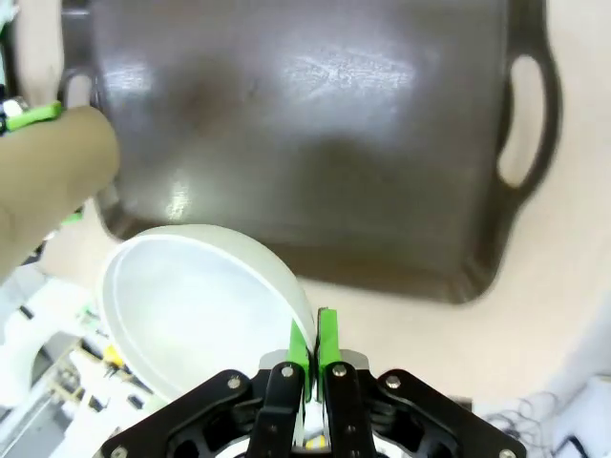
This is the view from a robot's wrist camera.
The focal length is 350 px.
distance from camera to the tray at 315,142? about 9.6 in
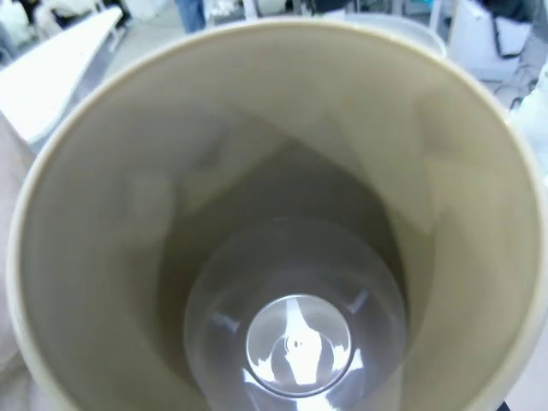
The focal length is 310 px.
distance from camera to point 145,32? about 108.4 in
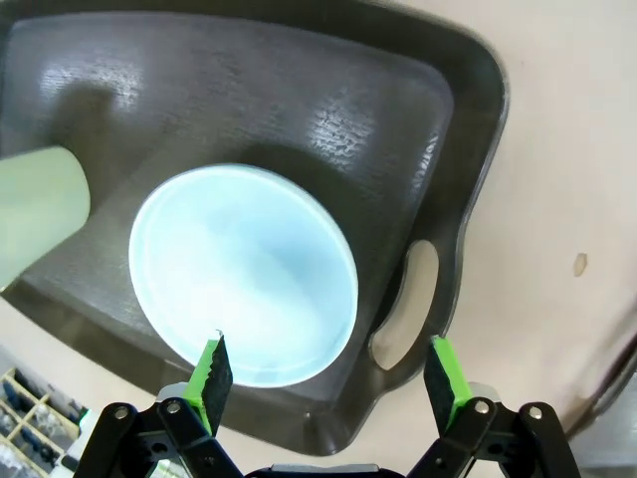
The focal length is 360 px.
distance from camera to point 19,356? about 14.4 in
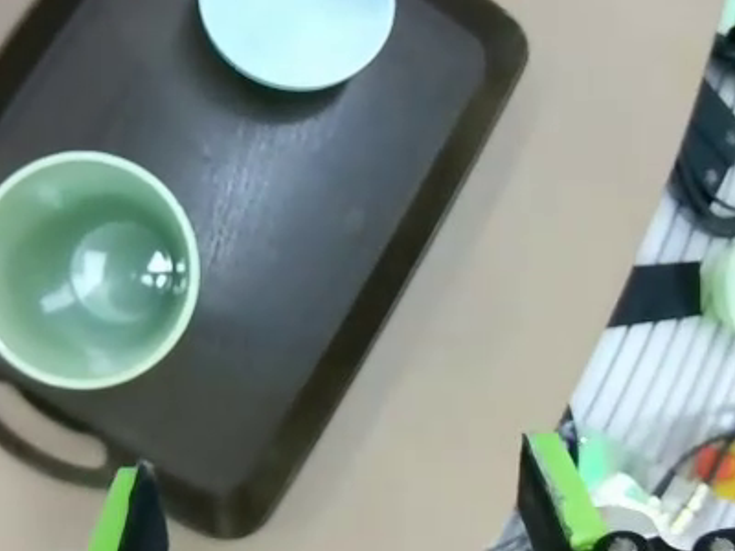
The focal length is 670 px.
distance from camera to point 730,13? about 27.8 in
